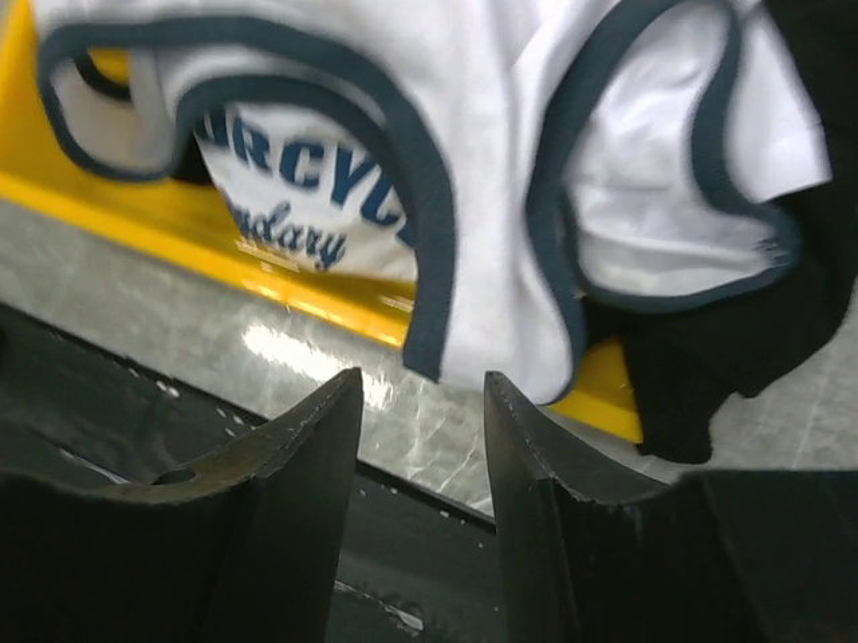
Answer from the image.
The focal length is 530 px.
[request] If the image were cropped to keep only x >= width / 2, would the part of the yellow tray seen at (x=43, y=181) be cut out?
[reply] yes
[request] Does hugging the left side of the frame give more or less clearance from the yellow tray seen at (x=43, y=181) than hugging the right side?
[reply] less
